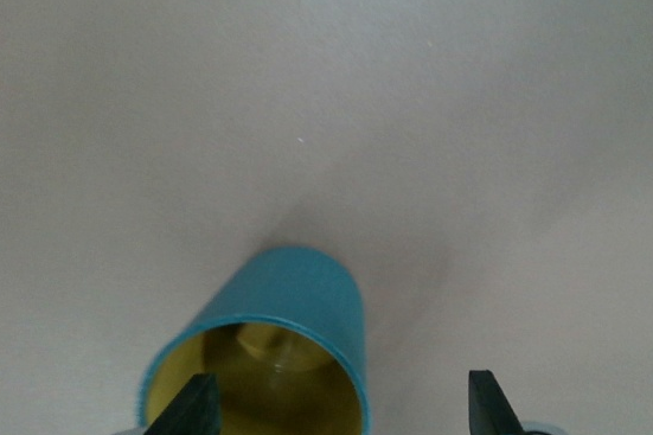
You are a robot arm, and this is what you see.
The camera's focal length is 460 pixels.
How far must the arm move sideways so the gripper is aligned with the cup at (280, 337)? 3.9 centimetres to the left.
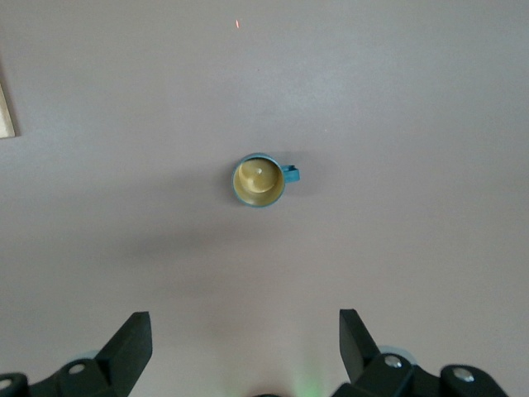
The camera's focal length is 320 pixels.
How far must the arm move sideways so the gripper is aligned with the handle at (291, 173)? 5.3 centimetres to the right.
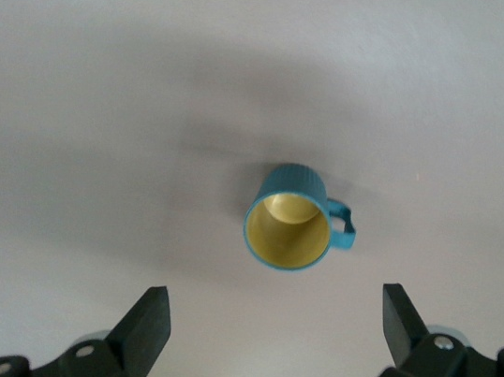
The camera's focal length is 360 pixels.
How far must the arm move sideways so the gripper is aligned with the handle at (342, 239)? 5.3 centimetres to the right.
